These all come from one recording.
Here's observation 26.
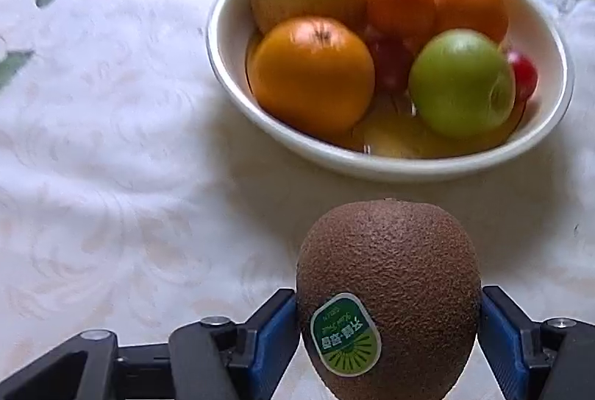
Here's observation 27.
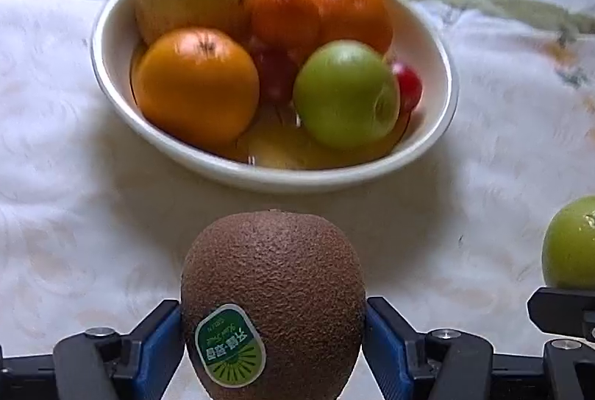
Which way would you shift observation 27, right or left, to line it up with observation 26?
right

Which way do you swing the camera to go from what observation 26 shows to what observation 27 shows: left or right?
right

